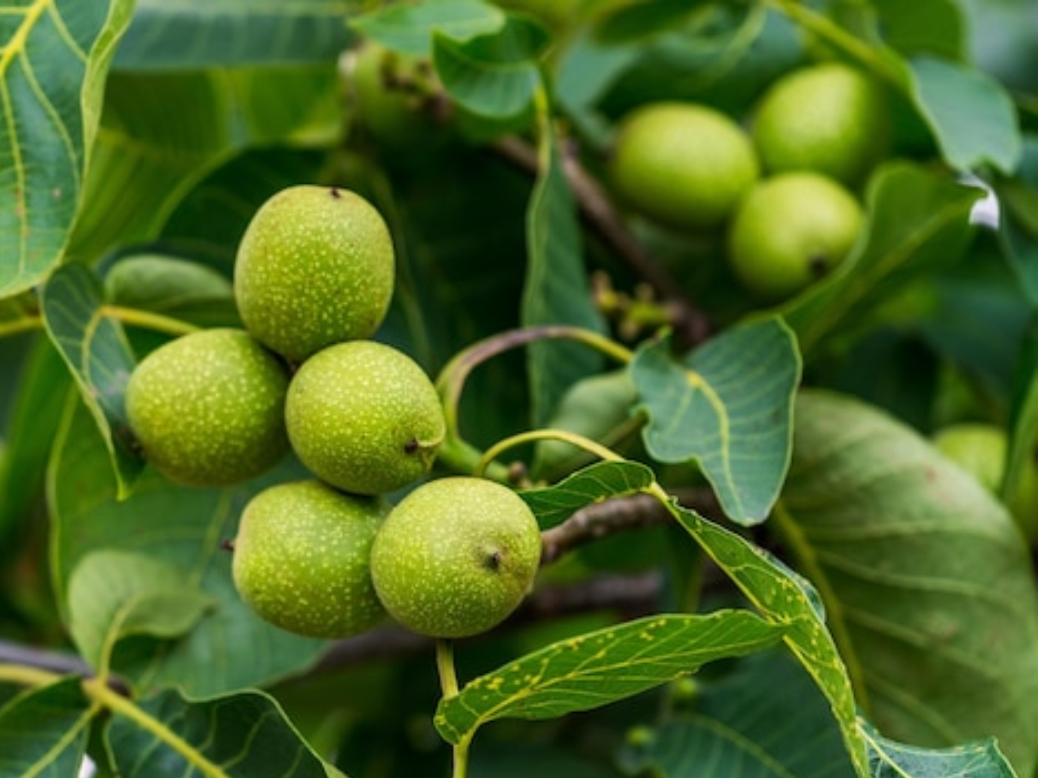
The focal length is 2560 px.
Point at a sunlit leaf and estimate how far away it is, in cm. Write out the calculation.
Location: (603, 670)
Edges: (434, 719), (781, 630)
Apparent span = √((781 − 434)² + (719 − 630)²) = 358 px
Real span ≈ 9.0 cm
Depth = focal length × real span ÷ apparent span = 2560 × 9.0 ÷ 358 = 64.4 cm
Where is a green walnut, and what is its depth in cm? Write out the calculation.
Location: (314, 270)
Edges: (274, 350), (352, 192)
Apparent span = √((352 − 274)² + (350 − 192)²) = 176 px
Real span ≈ 4.7 cm
Depth = focal length × real span ÷ apparent span = 2560 × 4.7 ÷ 176 = 68.4 cm
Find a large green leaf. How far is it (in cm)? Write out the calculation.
Location: (754, 587)
Edges: (572, 476), (865, 747)
Apparent span = √((865 − 572)² + (747 − 476)²) = 399 px
Real span ≈ 10.0 cm
Depth = focal length × real span ÷ apparent span = 2560 × 10.0 ÷ 399 = 64.2 cm
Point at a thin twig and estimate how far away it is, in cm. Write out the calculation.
Location: (614, 234)
Edges: (514, 136), (710, 334)
Apparent span = √((710 − 514)² + (334 − 136)²) = 279 px
Real span ≈ 9.5 cm
Depth = focal length × real span ÷ apparent span = 2560 × 9.5 ÷ 279 = 87.2 cm
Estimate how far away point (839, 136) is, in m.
0.869
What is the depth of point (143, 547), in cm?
81.5
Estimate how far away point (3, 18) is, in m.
0.729
